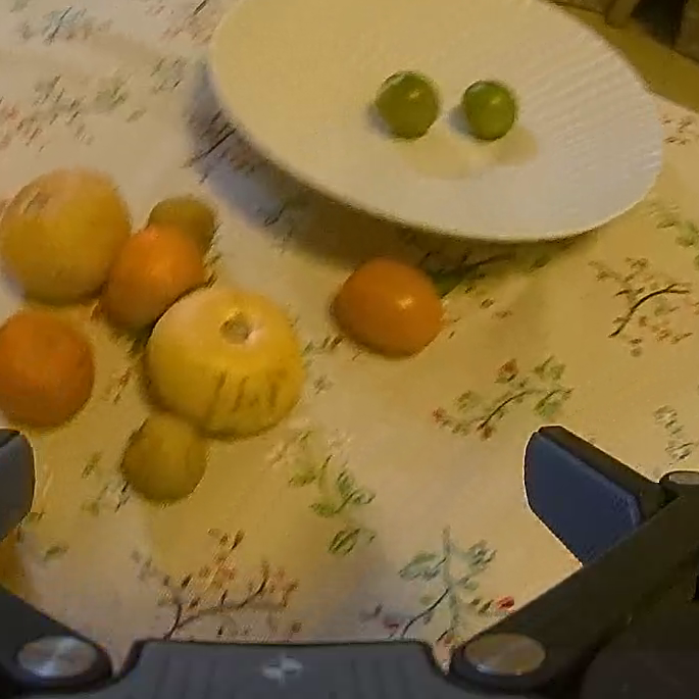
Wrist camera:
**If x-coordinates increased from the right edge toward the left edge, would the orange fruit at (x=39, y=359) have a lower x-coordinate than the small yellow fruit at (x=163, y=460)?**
no

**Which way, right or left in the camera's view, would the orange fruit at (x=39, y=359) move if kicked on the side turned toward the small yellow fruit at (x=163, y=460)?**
left

